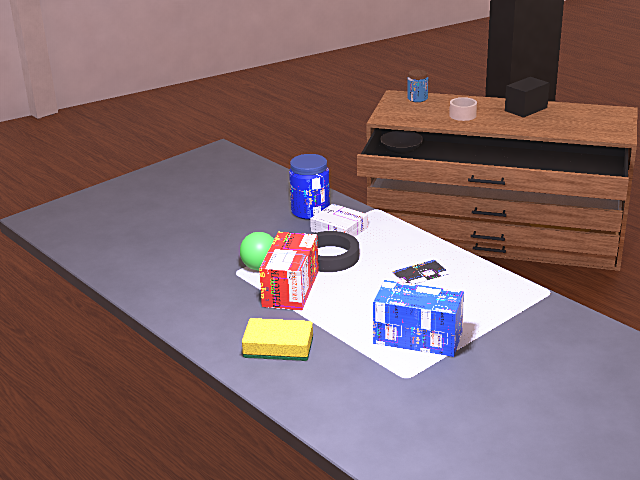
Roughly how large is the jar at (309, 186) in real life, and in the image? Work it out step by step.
Actual size ~ 11.9 cm
Edges: (308, 154), (310, 217)
Size in the image = sqrt((310 - 308)**2 + (217 - 154)**2) = 63 px
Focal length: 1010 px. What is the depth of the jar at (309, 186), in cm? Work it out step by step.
Distance = focal length * actual size / size in the image = 1010 * 11.9 / 63 = 190.8 cm
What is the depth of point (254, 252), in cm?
172.0
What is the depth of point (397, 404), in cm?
143.0
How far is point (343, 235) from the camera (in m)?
1.812
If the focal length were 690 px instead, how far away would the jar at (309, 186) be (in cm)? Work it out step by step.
Distance = focal length * actual size / size in the image = 690 * 11.9 / 63 = 130.3 cm
